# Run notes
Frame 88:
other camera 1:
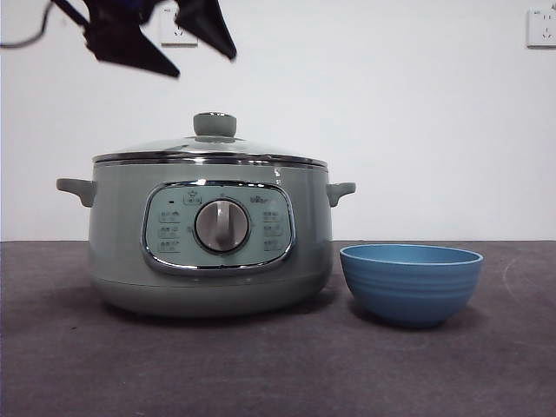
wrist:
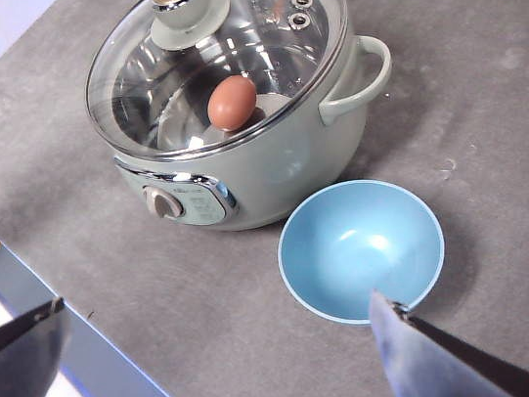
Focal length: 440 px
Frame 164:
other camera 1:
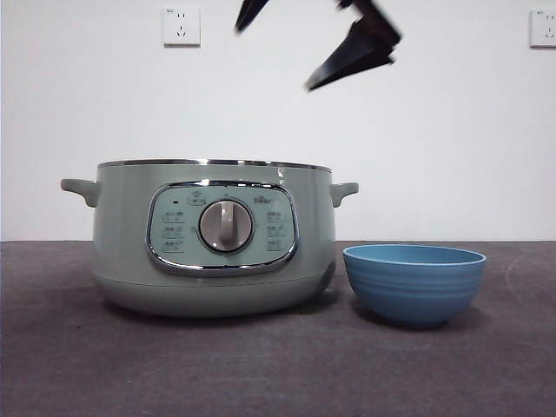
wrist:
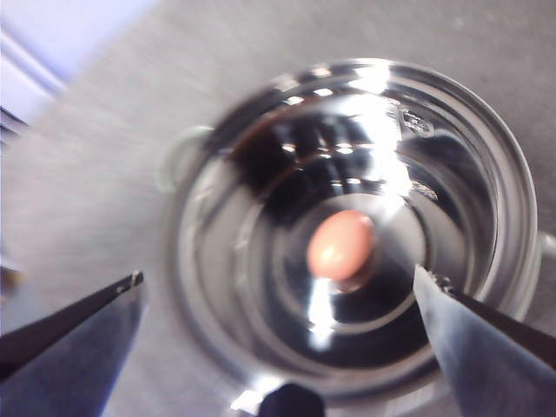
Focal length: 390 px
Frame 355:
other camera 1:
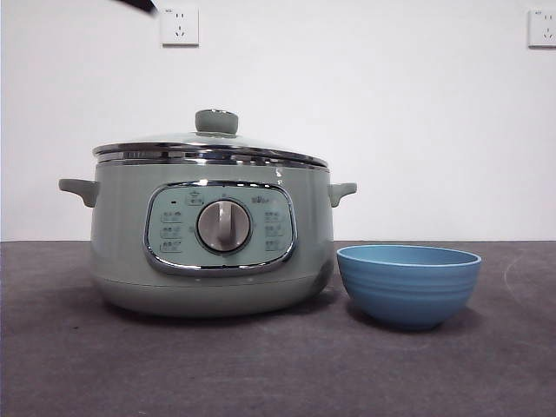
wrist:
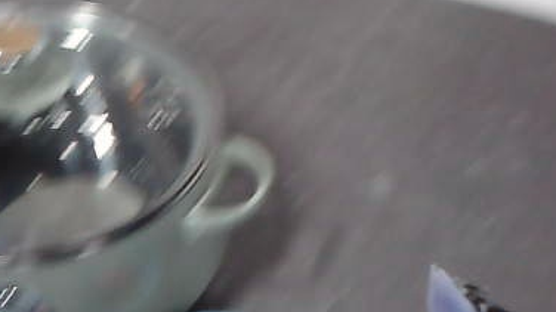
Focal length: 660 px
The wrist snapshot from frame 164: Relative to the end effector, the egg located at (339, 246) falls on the right.
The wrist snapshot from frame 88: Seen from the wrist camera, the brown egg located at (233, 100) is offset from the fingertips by one centimetre to the right.
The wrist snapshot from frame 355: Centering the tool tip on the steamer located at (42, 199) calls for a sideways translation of thirteen centimetres to the left.
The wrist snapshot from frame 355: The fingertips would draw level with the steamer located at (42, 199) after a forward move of thirty-seven centimetres.
